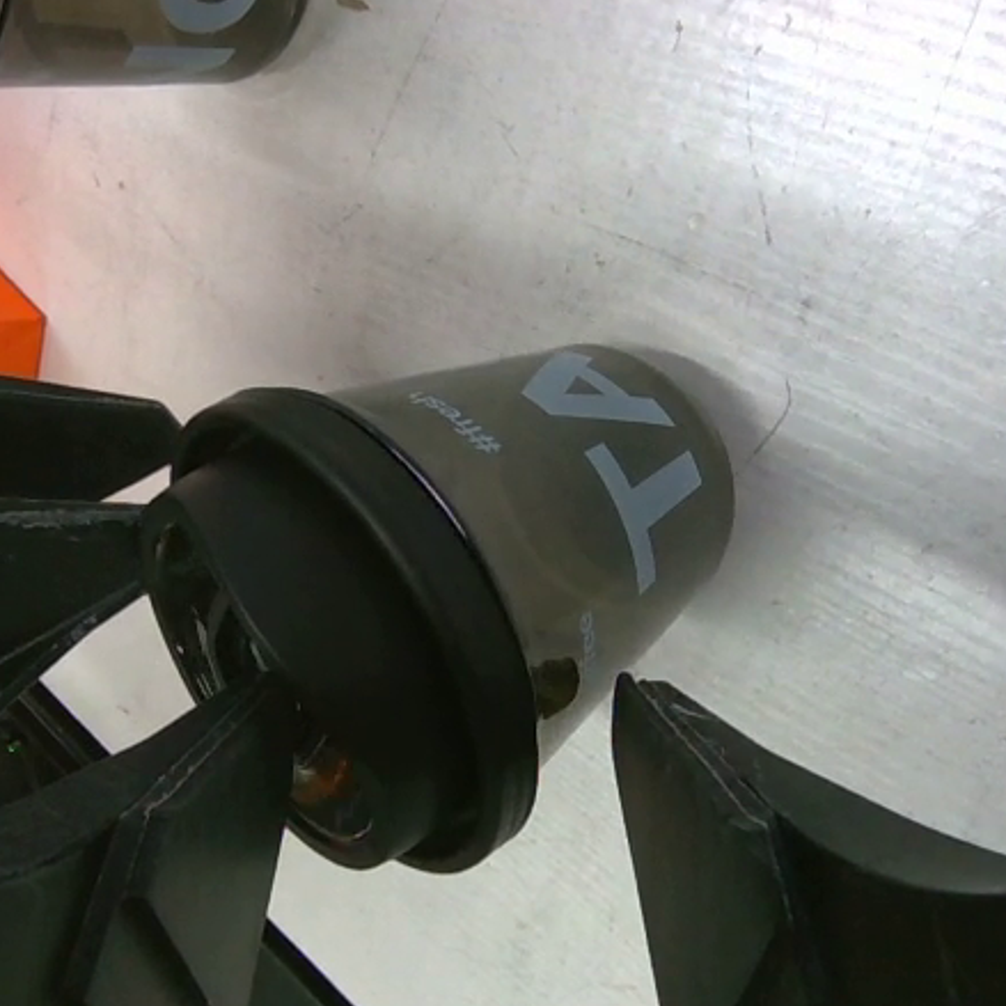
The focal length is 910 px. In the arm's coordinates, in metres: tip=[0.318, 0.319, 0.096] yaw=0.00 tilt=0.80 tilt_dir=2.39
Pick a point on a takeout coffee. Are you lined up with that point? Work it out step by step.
Takeout coffee: at (486, 537)
Going straight down, the gripper lands at: (675, 504)
Error right in the image ≈ 0.011 m (as if seen from straight overhead; perspective puts the point's pixel left of the landing spot)
Error up in the image ≈ 0.023 m (as if seen from straight overhead; perspective puts the point's pixel below the landing spot)
Image right, in the arm's axes = (cos(yaw), sin(yaw)) = (cos(0.00), sin(0.00)) = (1.000, 0.000)
Image up, in the arm's axes = (-sin(yaw), cos(yaw)) = (0.000, 1.000)
Move = error right · image right + error up · image up = 0.011 · (1.000, 0.000) + 0.023 · (0.000, 1.000) = (0.011, 0.023) m
Goal = tip + move = (0.318, 0.319) + (0.011, 0.023) = (0.329, 0.342) m
Distance to move = √(0.011² + 0.023²) = 0.025 m
Lined up (within 0.02 m)? 0.025 ≥ 0.02, so no
